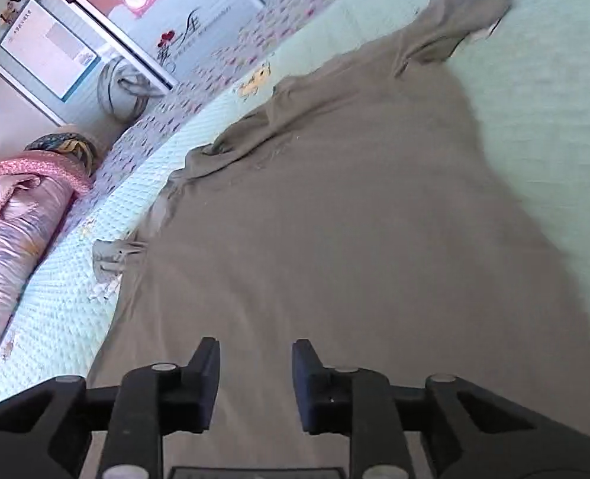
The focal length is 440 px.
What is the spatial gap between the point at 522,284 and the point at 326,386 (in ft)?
0.350

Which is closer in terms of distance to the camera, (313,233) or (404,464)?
(404,464)

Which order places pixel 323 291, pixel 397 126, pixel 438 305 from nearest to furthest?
pixel 438 305, pixel 323 291, pixel 397 126

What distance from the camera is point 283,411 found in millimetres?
185

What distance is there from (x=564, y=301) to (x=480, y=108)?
0.443 feet

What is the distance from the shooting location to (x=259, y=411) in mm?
192

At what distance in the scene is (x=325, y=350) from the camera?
19.5cm

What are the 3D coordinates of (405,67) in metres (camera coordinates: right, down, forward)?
(0.085, -0.130, 0.310)

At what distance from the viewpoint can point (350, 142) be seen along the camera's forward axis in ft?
0.935

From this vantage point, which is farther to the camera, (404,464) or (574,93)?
(574,93)

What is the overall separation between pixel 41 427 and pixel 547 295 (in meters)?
0.168

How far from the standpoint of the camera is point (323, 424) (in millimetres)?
92

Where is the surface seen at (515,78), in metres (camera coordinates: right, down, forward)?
(0.136, -0.097, 0.232)

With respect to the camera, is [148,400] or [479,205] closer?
[148,400]

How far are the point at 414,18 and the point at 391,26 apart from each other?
0.026 metres

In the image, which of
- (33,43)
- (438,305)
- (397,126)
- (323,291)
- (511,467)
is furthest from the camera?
(33,43)

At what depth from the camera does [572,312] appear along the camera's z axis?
141mm

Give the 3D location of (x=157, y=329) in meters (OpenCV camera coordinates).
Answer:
(-0.092, 0.060, 0.282)

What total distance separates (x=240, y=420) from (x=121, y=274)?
0.227m

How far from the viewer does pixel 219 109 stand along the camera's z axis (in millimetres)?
472

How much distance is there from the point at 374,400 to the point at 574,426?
89 millimetres

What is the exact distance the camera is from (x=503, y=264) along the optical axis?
171 mm

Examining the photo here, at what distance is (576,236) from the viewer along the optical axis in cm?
15.7
